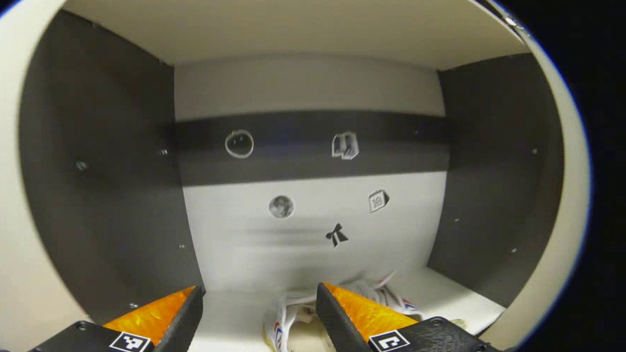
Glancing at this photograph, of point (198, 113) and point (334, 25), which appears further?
point (198, 113)

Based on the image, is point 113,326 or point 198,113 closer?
point 113,326

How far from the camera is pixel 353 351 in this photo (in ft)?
0.235

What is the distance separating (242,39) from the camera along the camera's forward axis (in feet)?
0.748

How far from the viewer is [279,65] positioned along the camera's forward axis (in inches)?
11.82

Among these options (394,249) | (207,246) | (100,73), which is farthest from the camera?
(394,249)

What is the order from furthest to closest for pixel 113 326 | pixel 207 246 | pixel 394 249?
pixel 394 249 > pixel 207 246 > pixel 113 326

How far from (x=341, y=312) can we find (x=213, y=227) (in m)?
0.296

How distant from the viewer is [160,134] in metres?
0.249

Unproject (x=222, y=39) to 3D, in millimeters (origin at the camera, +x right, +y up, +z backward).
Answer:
(-100, 200, -219)

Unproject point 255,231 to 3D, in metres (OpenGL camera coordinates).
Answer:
(-0.093, -0.105, -0.352)

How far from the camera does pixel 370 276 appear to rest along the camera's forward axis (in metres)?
0.413

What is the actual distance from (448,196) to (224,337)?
0.476 metres

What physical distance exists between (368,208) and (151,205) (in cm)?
33.2

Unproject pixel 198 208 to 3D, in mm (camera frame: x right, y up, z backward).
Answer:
(-183, -58, -327)

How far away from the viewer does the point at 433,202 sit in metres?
0.399

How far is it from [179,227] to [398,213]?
0.375 m

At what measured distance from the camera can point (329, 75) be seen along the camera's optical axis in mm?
316

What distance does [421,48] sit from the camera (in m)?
0.259

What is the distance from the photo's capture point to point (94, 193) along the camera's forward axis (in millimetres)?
120

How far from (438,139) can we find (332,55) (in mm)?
248

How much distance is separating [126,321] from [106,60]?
0.813ft

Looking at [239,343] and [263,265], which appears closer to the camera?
[239,343]
